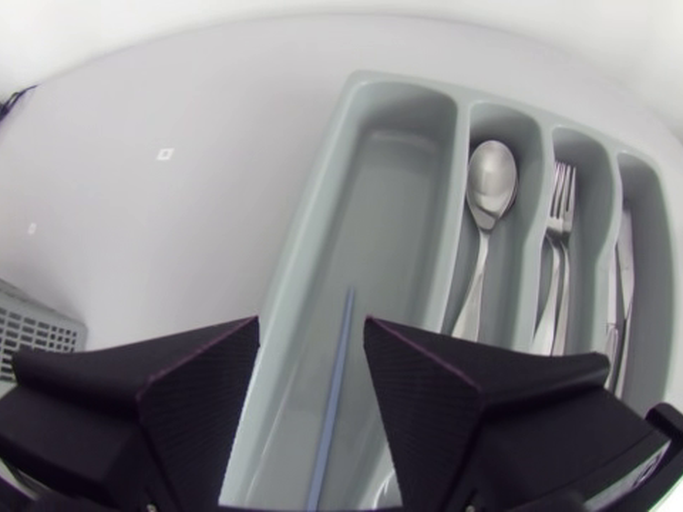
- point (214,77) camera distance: 33 centimeters
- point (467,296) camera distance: 20 centimeters
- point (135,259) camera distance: 24 centimeters
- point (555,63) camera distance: 30 centimeters
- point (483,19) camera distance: 33 centimeters
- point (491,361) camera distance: 7 centimeters
